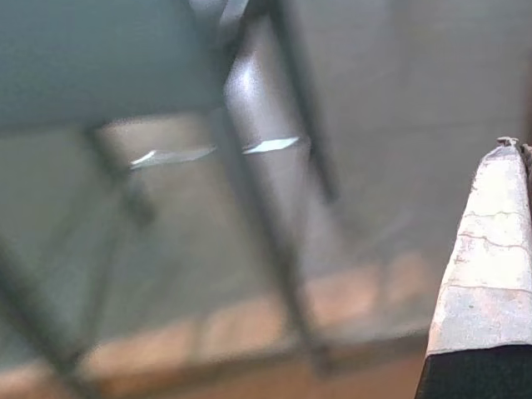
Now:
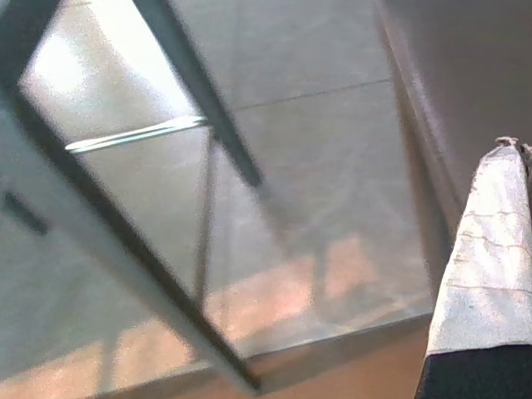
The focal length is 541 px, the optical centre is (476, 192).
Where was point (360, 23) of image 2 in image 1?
[425, 75]
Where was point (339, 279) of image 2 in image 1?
[399, 288]
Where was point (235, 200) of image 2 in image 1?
[312, 212]
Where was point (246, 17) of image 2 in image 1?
[326, 61]
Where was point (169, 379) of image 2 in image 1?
[248, 357]
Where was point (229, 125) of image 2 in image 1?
[315, 149]
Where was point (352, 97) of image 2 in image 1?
[416, 136]
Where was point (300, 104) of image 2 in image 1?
[370, 138]
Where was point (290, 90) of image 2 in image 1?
[363, 126]
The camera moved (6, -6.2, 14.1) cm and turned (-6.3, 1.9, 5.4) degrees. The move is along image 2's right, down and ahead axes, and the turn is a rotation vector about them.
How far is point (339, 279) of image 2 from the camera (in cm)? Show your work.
Match in image 1: (399, 288)
Lens distortion: small
Without the rotation = (399, 288) rotated by (6.3, -1.9, -5.4) degrees = (388, 236)
Shift in x = 388 - 339 = 49 px
Pixels from centre = 388 - 476 = -88 px
Depth = (focal length × move right - pixels from centre × move ahead) / shift = (541 × 6 - (-88) × 14.1) / 49 = (3246 - (-1240.8)) / 49 = 4486.8 / 49 = 91.6 cm
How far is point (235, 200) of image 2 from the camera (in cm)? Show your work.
Match in image 1: (312, 212)
Lens distortion: small
Without the rotation = (312, 212) rotated by (6.3, -1.9, -5.4) degrees = (292, 169)
Shift in x = 292 - 235 = 57 px
Pixels from centre = 292 - 476 = -184 px
Depth = (focal length × move right - pixels from centre × move ahead) / shift = (541 × 6 - (-184) × 14.1) / 57 = (3246 - (-2594.4)) / 57 = 5840.4 / 57 = 102.5 cm
